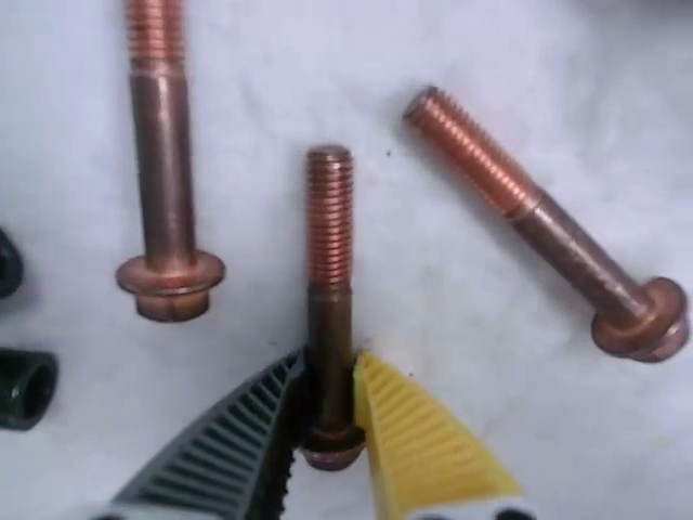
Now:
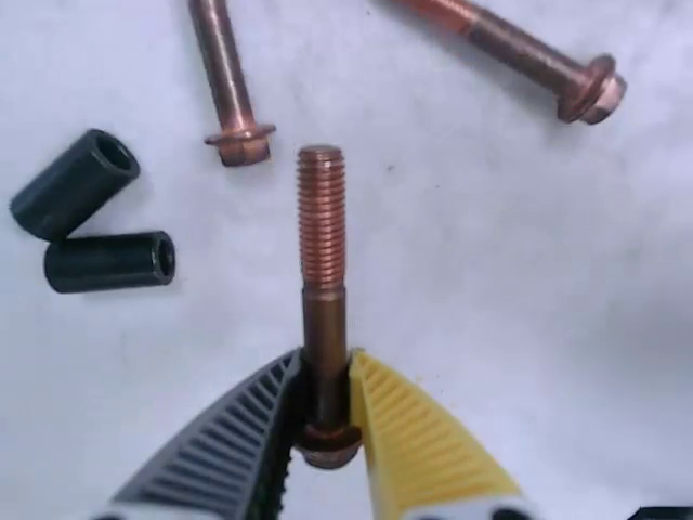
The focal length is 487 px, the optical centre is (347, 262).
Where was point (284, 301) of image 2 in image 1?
hidden
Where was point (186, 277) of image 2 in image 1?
[72, 401]
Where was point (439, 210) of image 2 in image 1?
hidden
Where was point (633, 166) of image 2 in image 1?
[661, 394]
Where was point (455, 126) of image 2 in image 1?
[465, 308]
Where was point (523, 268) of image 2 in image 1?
hidden
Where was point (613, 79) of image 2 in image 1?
[679, 324]
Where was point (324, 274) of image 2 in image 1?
moved
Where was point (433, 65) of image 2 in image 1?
[458, 236]
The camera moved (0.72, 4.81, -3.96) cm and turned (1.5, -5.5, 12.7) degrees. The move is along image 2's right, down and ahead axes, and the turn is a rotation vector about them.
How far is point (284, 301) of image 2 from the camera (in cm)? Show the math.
In image 1: hidden, so can't triangulate
Estimated depth ≈ 17.9 cm
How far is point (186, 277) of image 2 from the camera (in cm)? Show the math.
In image 1: (72, 401)
Lens distortion: small
With the camera's turn undone = (72, 401) rotated by (-1.5, 5.5, -12.7) degrees = (165, 459)
Shift in y = 459 - 277 = 182 px
Pixels from centre = 459 - 262 = 197 px
Depth = (focal length · move down - pixels from centre · move ahead) / shift = (487 · 4.81 - 197 · (-3.96)) / 182 = (2342.47 - (-780.12)) / 182 = 3122.59 / 182 = 17.2 cm
